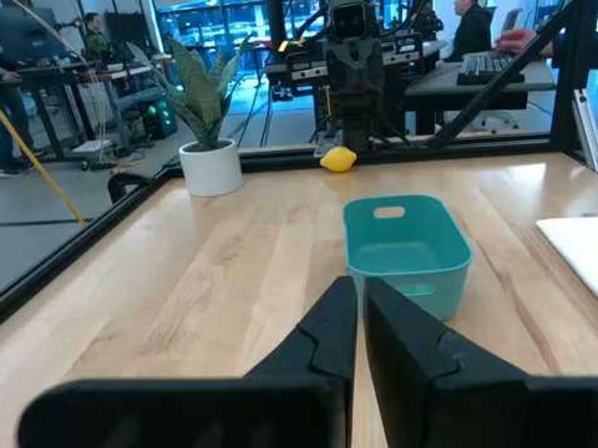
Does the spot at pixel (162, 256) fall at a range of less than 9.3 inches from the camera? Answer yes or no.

No

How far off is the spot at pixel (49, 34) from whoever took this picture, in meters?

The depth is 3.605 meters.

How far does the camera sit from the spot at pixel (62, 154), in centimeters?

About 410.1 centimeters.

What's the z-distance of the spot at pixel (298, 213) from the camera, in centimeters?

56.6 centimeters from the camera.

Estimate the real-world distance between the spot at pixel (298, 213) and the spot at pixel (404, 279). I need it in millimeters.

The distance is about 278 millimeters.

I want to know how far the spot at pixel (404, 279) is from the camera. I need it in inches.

Approximately 12.1 inches.

